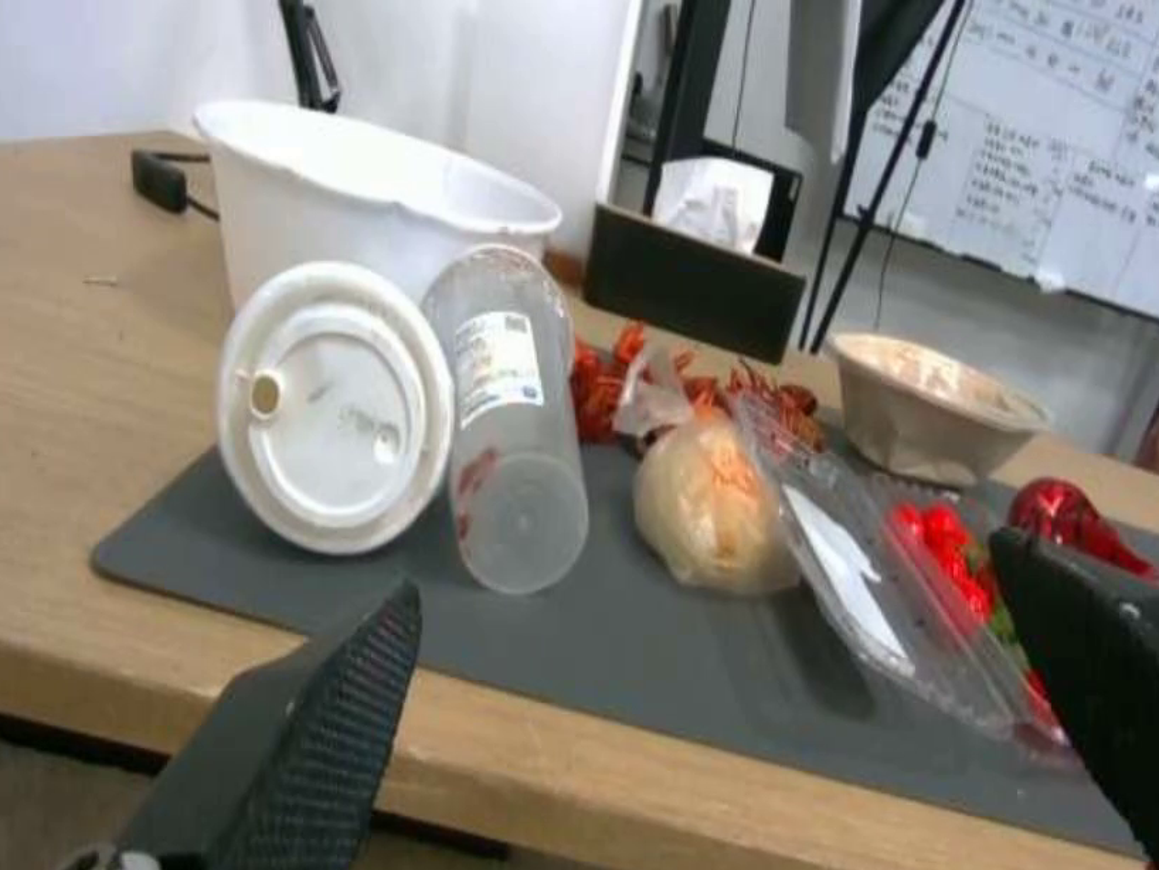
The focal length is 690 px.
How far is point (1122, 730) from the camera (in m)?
0.09
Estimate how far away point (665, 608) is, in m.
0.32
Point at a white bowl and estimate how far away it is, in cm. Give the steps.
Location: (934, 420)
Edge pixels: (840, 379), (1010, 454)
Size in the image = √((1010 − 840)² + (454 − 379)²) = 186 px
True size ≈ 13.7 cm
Distance = focal length × true size / size in the image = 690 × 13.7 / 186 = 50.8 cm
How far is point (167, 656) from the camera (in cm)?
21.6
